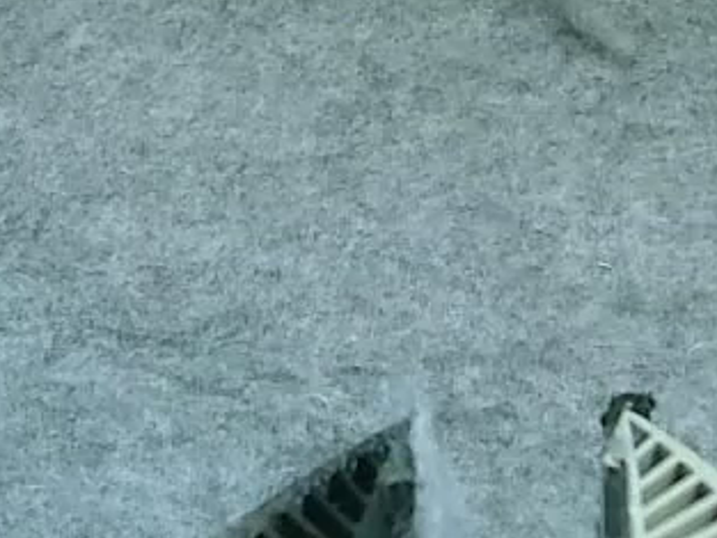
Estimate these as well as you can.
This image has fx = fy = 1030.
Input: checking depth order, the spot at pixel (427, 397) or the spot at pixel (525, 69) nearer the camera? Answer in a sentence.
Output: The spot at pixel (427, 397) is closer.
Input: Less than 40 centimeters from the camera: is that where the spot at pixel (195, 211) is?
Output: Yes
Input: Pick the farther one: the spot at pixel (308, 507) or the spot at pixel (605, 195). Answer in a sentence.
Output: The spot at pixel (605, 195) is more distant.
Input: What depth does the camera see the spot at pixel (8, 236) at? Tell me briefly.
Output: Approximately 24.3 centimeters.
Input: how far away is the spot at pixel (397, 516) from the camera in this shot
Tell me briefly.
Output: Roughly 12.7 centimeters from the viewpoint.
Input: How far would I have to move to get from the spot at pixel (8, 236) to the spot at pixel (525, 69) in a straight line? Tell me briefly.
Output: Roughly 12.7 centimeters.
